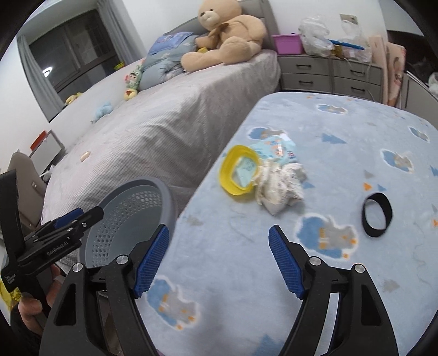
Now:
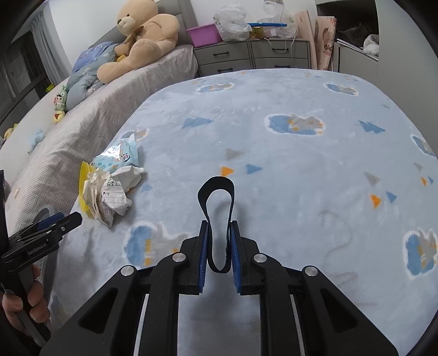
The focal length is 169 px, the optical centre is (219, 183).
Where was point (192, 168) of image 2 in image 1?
[345, 178]
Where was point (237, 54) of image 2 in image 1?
[318, 69]
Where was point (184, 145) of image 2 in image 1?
[331, 157]
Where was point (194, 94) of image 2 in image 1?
[316, 109]
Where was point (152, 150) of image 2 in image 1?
[302, 153]
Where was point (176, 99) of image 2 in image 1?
[301, 110]
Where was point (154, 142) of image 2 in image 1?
[299, 146]
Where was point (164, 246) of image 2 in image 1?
[335, 234]
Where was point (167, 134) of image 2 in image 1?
[310, 142]
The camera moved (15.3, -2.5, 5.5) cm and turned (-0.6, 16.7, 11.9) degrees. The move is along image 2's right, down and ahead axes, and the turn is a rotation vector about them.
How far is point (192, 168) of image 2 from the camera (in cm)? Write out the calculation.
In image 1: (345, 178)
Lens distortion: too large to triangulate
Depth ~ 19.9 cm
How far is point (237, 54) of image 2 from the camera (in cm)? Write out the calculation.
In image 1: (318, 69)
Lens distortion: too large to triangulate
Depth ~ 104.1 cm
